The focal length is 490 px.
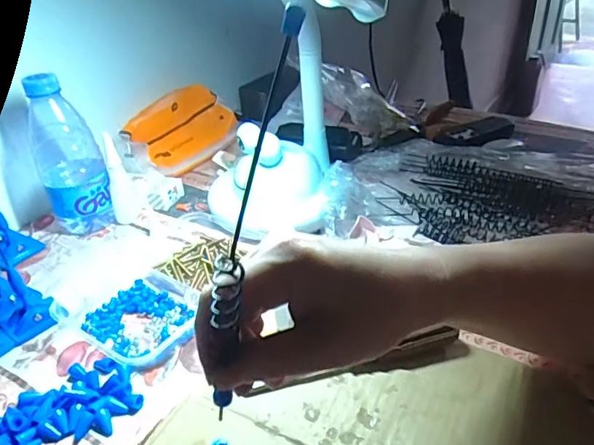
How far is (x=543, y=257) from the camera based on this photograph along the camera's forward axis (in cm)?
28.3

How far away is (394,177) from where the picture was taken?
56.6 cm

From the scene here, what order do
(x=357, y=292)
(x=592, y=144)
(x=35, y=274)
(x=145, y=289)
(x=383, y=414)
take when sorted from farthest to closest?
(x=592, y=144), (x=35, y=274), (x=145, y=289), (x=383, y=414), (x=357, y=292)

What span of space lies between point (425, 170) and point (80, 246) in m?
0.39

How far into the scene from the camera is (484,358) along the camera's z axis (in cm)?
34.4

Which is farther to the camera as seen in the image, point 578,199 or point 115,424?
point 578,199

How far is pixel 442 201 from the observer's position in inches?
20.15

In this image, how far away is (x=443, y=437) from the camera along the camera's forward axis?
301 mm

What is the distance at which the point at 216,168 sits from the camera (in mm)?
619

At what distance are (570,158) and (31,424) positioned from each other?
0.59 metres

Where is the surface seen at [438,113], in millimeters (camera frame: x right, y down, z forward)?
(211, -163, 724)

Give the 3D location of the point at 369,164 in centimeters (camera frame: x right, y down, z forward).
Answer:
(8.6, -6.9, 58.0)

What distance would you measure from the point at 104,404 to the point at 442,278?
0.796ft

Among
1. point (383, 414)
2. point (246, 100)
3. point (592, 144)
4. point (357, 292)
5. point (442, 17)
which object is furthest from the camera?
point (442, 17)

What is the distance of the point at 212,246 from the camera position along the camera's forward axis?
1.531ft

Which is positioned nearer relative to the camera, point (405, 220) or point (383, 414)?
point (383, 414)

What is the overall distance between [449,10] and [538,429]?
1.51m

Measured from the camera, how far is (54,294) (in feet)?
1.45

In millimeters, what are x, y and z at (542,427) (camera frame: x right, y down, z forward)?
(153, 128, 304)

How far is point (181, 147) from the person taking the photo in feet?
2.14

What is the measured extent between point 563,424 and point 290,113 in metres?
0.48

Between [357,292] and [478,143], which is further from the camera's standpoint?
[478,143]

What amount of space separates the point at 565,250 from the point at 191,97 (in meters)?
0.51
